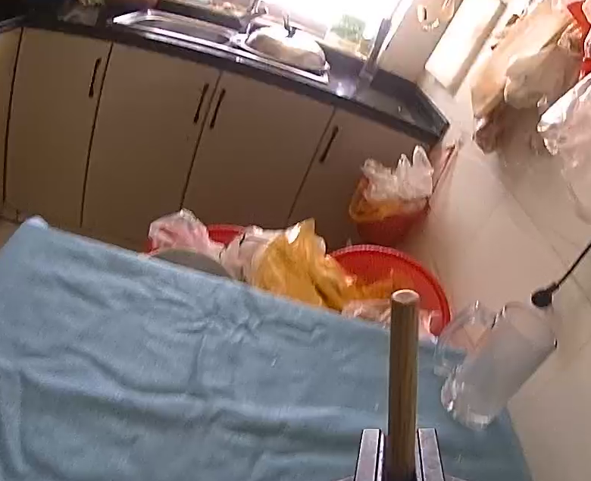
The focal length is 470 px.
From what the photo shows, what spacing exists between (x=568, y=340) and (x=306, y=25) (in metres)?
1.61

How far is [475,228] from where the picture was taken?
104.1 centimetres

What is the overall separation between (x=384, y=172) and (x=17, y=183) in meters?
1.31

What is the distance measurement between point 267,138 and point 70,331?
108.5 centimetres

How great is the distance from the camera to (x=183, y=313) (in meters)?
0.52

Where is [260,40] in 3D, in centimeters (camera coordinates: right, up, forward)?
(-14.4, 66.6, 146.1)

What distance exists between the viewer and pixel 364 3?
1.74 metres

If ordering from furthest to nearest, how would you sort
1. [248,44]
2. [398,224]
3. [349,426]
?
[248,44] → [398,224] → [349,426]

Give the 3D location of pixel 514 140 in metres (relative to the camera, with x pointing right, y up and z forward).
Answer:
(0.489, 0.247, 0.980)

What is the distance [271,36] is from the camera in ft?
4.78

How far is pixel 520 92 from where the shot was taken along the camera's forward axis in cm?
84.4

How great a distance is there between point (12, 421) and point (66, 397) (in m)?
0.06

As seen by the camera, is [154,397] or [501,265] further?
[501,265]

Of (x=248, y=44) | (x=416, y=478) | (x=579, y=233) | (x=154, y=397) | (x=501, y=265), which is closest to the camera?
(x=416, y=478)

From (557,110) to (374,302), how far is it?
0.52m

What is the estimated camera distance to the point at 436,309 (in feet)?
3.05

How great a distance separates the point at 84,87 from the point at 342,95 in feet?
2.70

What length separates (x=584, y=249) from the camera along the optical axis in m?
0.66

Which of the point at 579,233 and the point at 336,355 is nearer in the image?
the point at 336,355

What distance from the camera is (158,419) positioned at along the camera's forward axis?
399 mm

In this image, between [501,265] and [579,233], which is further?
[501,265]

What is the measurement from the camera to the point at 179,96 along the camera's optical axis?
1.37 meters

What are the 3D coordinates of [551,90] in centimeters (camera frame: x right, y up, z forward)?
(48.7, 32.2, 80.2)
